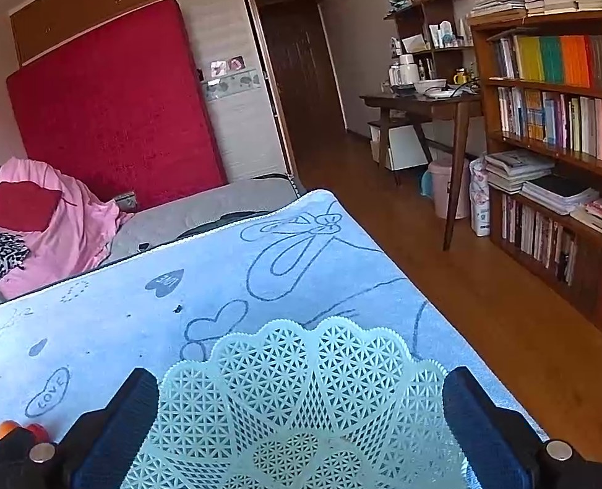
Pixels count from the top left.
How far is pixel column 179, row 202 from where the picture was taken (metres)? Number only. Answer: 2.35
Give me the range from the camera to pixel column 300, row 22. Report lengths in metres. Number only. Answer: 4.94
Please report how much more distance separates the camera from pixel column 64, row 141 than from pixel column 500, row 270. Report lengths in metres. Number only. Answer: 1.27
